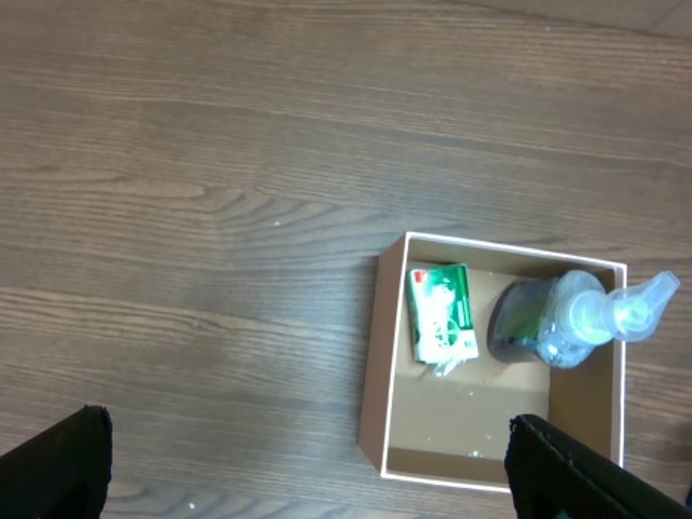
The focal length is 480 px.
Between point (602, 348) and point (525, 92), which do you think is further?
point (525, 92)

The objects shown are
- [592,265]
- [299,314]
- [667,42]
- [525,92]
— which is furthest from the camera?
[667,42]

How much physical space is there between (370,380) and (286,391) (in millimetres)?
80

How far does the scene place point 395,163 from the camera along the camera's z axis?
501 millimetres

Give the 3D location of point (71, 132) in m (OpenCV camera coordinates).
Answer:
(-0.273, -0.127, 0.460)

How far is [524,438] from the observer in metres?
0.092

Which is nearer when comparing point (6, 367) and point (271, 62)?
point (6, 367)

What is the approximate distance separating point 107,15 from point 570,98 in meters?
0.505

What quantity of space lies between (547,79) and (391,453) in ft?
1.411

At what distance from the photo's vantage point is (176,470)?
421 mm

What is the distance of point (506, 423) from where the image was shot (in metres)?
0.472

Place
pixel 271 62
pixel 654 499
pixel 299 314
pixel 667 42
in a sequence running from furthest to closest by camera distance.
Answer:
pixel 667 42 → pixel 271 62 → pixel 299 314 → pixel 654 499

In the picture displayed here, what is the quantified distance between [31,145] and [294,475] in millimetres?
406

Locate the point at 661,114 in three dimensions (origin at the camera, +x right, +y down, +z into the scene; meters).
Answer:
(0.351, -0.162, 0.554)

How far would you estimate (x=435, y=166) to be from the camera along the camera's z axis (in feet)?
1.660

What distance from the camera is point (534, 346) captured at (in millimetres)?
397

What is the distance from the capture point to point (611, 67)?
556 mm

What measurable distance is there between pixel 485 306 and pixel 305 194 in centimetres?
21.2

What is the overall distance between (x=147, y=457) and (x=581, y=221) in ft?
1.603

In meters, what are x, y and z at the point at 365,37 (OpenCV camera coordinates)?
(0.021, -0.240, 0.521)

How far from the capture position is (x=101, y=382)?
424 millimetres

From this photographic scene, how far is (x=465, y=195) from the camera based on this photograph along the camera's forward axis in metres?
0.505
